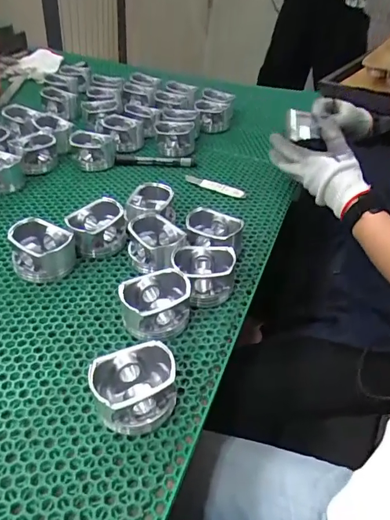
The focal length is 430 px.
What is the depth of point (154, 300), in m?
0.45
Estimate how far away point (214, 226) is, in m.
0.56
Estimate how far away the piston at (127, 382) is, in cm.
39.4
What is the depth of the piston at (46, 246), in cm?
53.6
